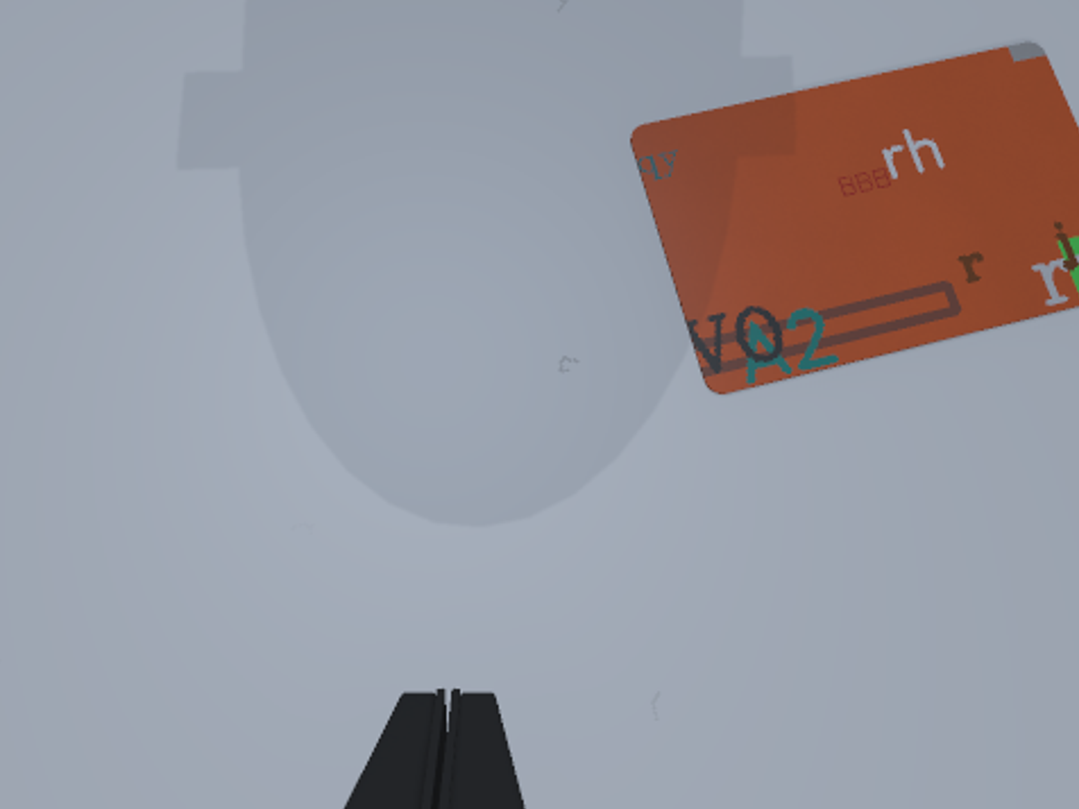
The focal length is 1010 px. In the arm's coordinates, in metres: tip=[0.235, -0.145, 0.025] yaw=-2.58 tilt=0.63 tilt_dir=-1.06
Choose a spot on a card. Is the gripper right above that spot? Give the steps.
Card: pixel (880, 216)
Spot straight below the gripper: (459, 711)
Offset right in the image: about 0.077 m
Offset up in the image: about 0.086 m
Image right, in the arm's axes = (cos(yaw), sin(yaw)) = (cos(-2.58), sin(-2.58)) = (-0.846, -0.533)
Image up, in the arm's axes = (-sin(yaw), cos(yaw)) = (0.533, -0.846)
Move = offset right * image right + offset up * image up = 0.077 * (-0.846, -0.533) + 0.086 * (0.533, -0.846) = (-0.019, -0.114) m
Target = tip + move = (0.235, -0.145) + (-0.019, -0.114) = (0.216, -0.259) m
Distance to move = sqrt((-0.019)^2 + (-0.114)^2) = 0.116 m
Lined up (within 0.02 m)? 0.116 >= 0.02, so no
